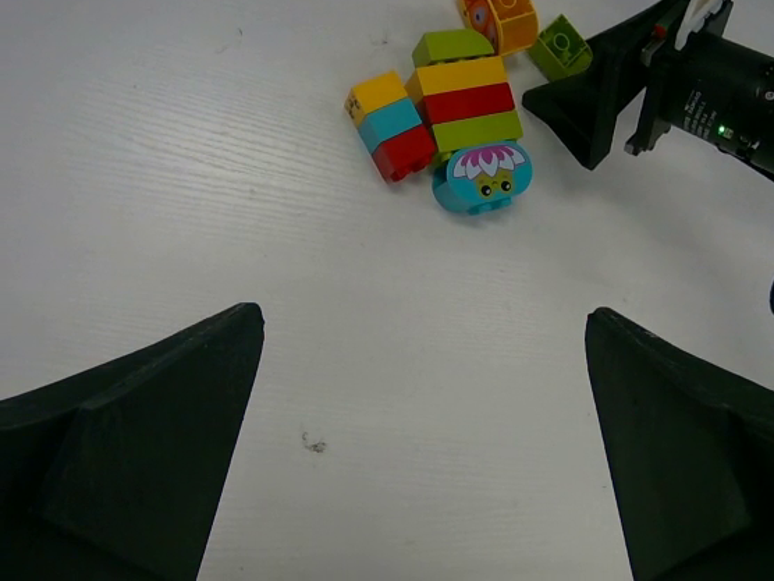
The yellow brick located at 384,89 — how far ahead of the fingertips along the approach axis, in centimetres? 21.3 centimetres
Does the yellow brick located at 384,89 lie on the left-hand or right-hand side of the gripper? Left
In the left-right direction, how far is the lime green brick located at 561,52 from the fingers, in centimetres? Right 9.4 centimetres
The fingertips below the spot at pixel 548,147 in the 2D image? Yes
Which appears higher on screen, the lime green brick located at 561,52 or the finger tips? The lime green brick located at 561,52
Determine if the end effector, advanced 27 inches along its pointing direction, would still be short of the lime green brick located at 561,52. No
